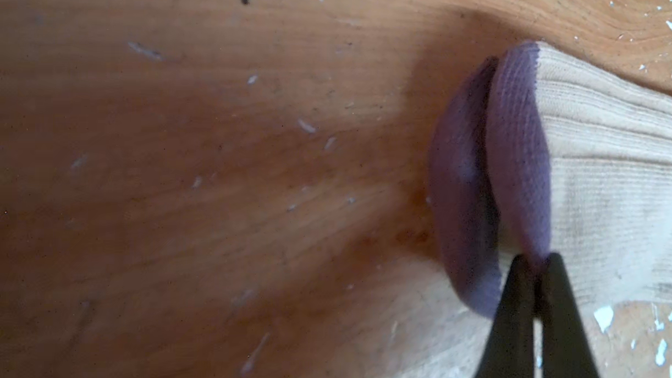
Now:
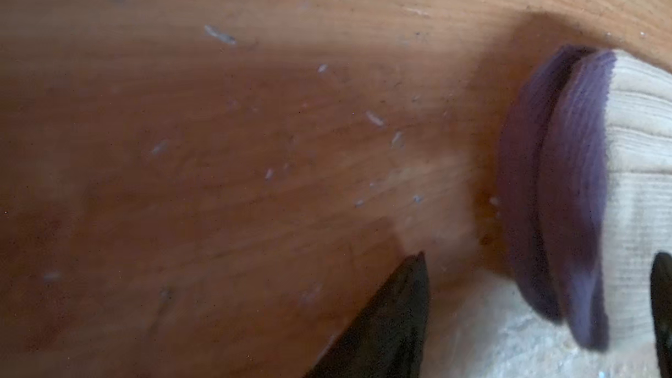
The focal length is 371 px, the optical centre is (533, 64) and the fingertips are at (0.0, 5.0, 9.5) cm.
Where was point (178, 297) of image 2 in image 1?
[101, 308]
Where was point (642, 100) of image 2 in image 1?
[568, 89]
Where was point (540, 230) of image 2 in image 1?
[473, 219]
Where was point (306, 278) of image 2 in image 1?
[236, 282]
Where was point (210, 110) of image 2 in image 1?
[135, 123]
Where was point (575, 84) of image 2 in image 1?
[502, 72]
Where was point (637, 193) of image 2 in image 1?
[569, 177]
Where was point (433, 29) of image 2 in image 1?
[366, 39]
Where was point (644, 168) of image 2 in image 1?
[575, 154]
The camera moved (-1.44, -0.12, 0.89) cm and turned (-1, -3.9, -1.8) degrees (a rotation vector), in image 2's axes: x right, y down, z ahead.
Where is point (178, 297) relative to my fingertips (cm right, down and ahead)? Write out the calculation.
Match in image 1: (101, 308)
Lens distortion: small, but non-square pixels can throw off triangulation
Depth by eye ≈ 7.8 cm
Right of the camera ≈ -7.5 cm
Down from the camera ≈ 4.6 cm
Offset = (right, down, depth) - fingertips = (-7.5, 4.6, 7.8) - (0.0, 5.0, 9.5) = (-7.5, -0.4, -1.7) cm
Between the fingers? no
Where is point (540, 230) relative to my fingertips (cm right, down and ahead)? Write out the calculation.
Match in image 1: (473, 219)
Lens distortion: small
Corrected for the turn = (473, 219) rotated by (1, 3.9, 1.8) degrees = (494, 209)
Shift in x = 494 - 540 = -46 px
Pixels from centre = 494 - 533 = -39 px
Depth = (focal length * move right - pixels from centre * move ahead) / shift = (371 * (-1.44) - (-39) * 0.89) / (-46) = (-534.24 - (-34.71)) / (-46) = -499.53 / (-46) = 10.9 cm
Right of the camera ≈ 0.2 cm
Down from the camera ≈ 4.5 cm
Offset = (right, down, depth) - fingertips = (0.2, 4.5, 10.9) - (0.0, 5.0, 9.5) = (0.2, -0.5, 1.4) cm
Between the fingers? maybe
